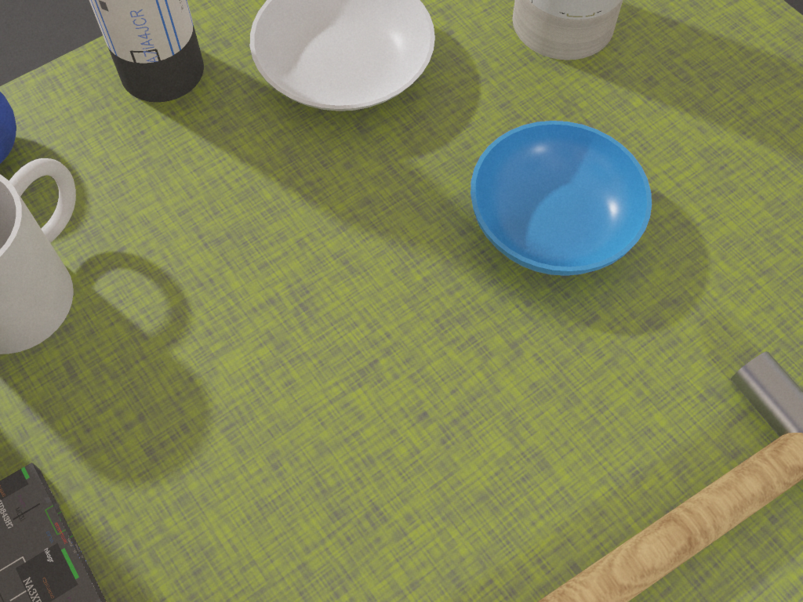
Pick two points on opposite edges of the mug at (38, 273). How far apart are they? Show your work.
Real span ≈ 11.1 cm
Edge pixels: (38, 159), (38, 343)
Apparent span = 343 - 159 = 184 px
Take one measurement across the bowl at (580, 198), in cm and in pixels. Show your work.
Real span ≈ 11.2 cm
Edge pixels: (471, 198), (651, 198)
Apparent span = 651 - 471 = 180 px
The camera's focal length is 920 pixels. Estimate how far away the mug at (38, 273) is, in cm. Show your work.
Distance = focal length · real span / apparent span = 920 · 11.1 / 184 = 55.5 cm
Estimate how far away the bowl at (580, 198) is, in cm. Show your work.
Distance = focal length · real span / apparent span = 920 · 11.2 / 180 = 57.2 cm
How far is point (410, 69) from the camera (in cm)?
64.5
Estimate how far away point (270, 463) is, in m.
0.526
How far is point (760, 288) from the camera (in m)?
0.581
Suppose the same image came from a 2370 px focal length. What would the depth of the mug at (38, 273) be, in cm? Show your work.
Distance = focal length · real span / apparent span = 2370 · 11.1 / 184 = 143.0 cm
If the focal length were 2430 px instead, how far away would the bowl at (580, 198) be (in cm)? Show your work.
Distance = focal length · real span / apparent span = 2430 · 11.2 / 180 = 151.2 cm
